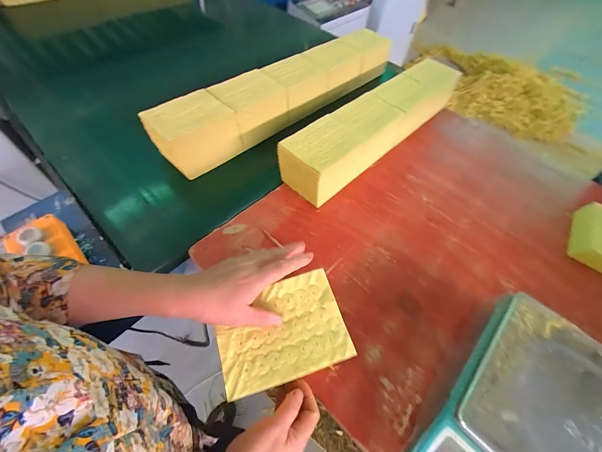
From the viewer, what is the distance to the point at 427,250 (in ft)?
1.845

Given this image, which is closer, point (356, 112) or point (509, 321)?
point (509, 321)

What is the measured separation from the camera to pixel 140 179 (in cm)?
67.2

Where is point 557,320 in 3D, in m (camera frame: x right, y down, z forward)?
(0.374, 0.137, 0.393)

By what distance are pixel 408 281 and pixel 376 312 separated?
0.093 metres

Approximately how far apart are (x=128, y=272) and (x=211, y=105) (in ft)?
1.344

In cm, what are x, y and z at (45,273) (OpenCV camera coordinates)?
(-28.5, 5.3, 30.0)

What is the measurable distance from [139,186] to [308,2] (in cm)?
170.0

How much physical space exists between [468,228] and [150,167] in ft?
2.514

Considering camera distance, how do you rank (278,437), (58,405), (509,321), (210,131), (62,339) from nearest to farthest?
(58,405)
(62,339)
(278,437)
(509,321)
(210,131)

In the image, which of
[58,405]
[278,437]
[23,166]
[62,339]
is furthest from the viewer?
[23,166]

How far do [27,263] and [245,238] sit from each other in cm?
32.4

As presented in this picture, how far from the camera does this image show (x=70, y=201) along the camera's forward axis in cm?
53.3

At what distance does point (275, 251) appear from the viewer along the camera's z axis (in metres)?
0.371

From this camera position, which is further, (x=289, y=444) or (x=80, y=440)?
(x=289, y=444)

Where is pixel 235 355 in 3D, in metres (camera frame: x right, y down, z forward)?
(-0.081, 0.158, 0.330)

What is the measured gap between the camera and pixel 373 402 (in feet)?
1.345

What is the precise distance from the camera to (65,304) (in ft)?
0.971

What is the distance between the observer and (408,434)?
385 millimetres

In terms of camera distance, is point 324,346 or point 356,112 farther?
point 356,112

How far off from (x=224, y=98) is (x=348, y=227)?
400mm

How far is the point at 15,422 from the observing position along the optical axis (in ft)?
0.493

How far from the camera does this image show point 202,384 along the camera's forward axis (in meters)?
1.115
